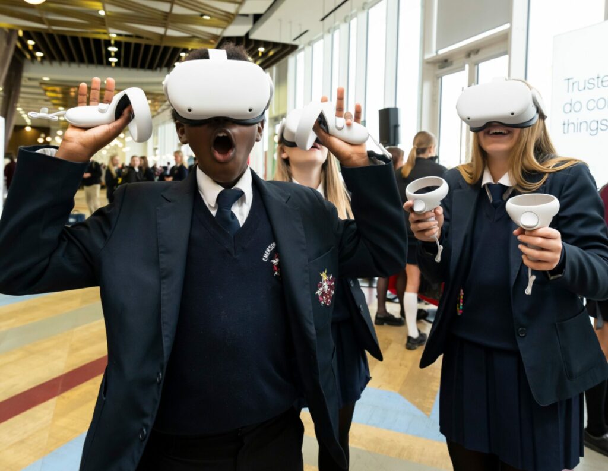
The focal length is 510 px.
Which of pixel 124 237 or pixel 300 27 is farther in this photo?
pixel 300 27

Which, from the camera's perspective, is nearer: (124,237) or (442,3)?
(124,237)

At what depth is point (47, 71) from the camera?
16047mm

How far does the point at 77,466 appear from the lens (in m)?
2.25

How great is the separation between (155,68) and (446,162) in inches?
517

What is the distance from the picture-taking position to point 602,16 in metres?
3.90

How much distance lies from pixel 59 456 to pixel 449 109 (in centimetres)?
576

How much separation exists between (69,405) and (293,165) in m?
1.97

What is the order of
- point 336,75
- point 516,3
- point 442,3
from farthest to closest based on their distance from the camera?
point 336,75 > point 442,3 > point 516,3

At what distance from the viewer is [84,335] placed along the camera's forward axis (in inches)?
159

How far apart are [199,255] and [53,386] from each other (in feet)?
8.41

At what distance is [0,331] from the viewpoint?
13.4ft

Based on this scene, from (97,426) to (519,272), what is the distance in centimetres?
107

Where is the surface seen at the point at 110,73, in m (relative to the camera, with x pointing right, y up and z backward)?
(-6.28, 5.23, -16.45)

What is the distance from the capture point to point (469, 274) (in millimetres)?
1446

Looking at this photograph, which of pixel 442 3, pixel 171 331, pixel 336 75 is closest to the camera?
pixel 171 331

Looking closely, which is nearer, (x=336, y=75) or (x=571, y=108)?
(x=571, y=108)

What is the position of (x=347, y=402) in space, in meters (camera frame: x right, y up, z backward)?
(0.14, -0.55, -1.67)

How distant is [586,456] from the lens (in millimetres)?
2311

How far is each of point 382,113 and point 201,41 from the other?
7192 mm

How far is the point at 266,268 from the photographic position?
1043mm

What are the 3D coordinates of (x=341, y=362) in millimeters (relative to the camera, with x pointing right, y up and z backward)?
(121, -415, -1659)

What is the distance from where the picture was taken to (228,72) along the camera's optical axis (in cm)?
95
